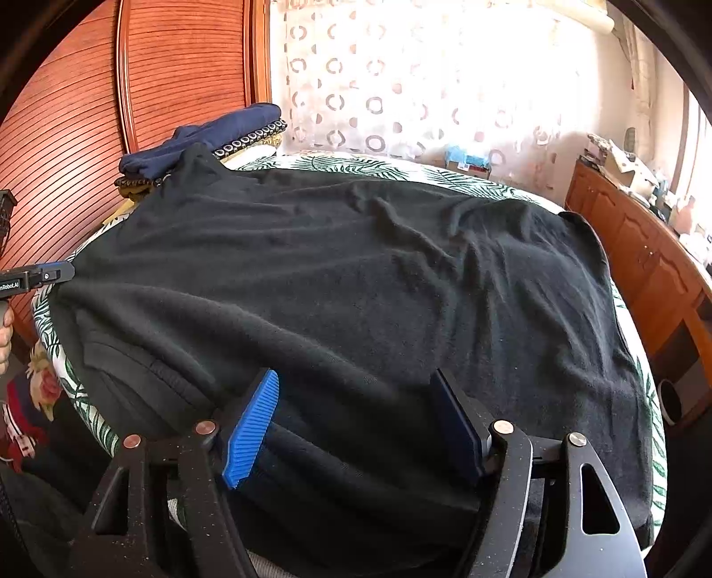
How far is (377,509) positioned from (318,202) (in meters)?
0.270

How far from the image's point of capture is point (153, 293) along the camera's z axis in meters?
0.167

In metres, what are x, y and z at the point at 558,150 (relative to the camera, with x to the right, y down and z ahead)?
(1.483, -1.122, 1.402)

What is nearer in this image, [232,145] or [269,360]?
[269,360]

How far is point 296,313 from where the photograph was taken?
0.171 meters

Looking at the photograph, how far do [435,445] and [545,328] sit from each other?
102 mm

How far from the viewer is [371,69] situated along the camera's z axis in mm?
1491

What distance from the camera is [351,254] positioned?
211 mm

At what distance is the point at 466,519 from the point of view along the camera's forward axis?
0.084m

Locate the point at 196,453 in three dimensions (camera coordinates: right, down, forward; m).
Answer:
(-0.044, 0.041, 0.061)

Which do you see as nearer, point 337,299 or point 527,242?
point 337,299

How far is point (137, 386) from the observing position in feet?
0.393

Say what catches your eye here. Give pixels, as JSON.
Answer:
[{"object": "cluttered wooden cabinet", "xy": [645, 249]}]

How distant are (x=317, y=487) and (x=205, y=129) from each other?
1.696 feet

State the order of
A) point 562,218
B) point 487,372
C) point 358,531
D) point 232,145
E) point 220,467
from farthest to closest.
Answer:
point 232,145 > point 562,218 > point 487,372 > point 358,531 > point 220,467

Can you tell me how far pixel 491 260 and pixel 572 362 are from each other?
97 mm

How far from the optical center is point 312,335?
15.8 centimetres

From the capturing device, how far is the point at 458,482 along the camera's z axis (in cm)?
9.6
